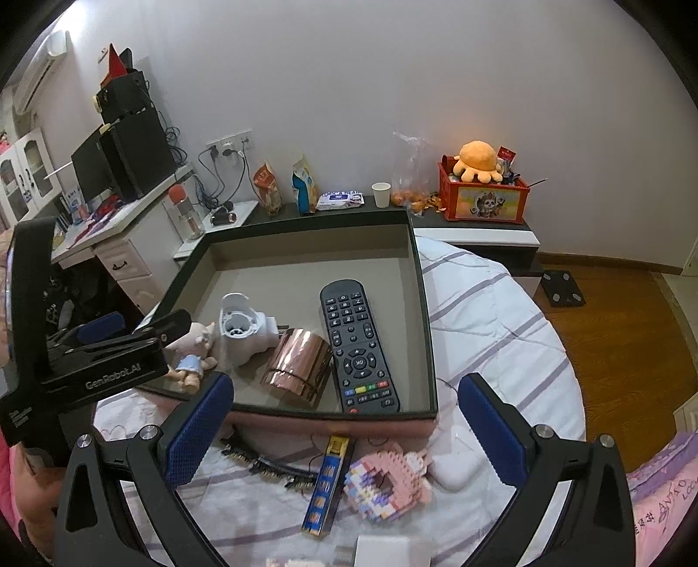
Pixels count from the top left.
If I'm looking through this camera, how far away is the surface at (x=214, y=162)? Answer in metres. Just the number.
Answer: 1.036
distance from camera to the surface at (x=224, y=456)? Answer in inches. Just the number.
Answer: 7.5
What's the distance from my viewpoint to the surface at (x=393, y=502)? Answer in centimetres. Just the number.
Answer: 13.6
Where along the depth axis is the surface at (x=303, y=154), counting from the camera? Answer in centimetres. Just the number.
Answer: 100.4
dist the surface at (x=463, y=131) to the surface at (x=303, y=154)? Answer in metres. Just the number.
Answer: 0.664
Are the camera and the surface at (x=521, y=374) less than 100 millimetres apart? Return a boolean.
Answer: False
